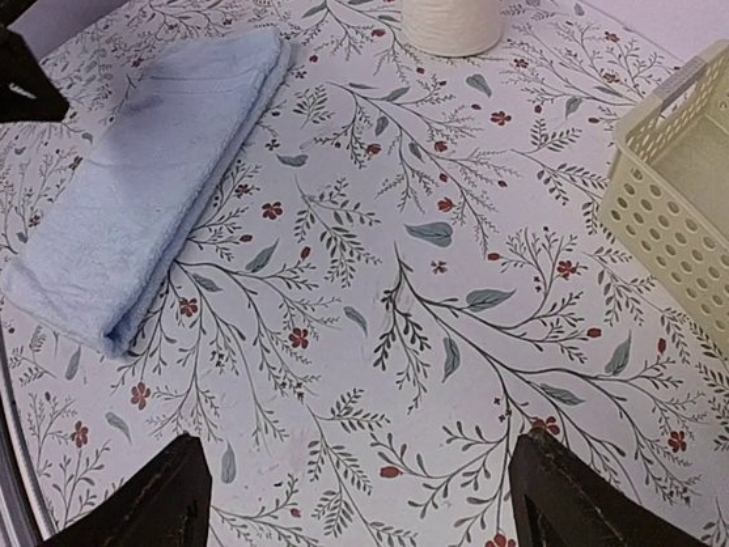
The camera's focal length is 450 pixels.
**Question:** Q: how far are the fingertips from the towel @ 88,272?
**Answer:** 331 millimeters away.

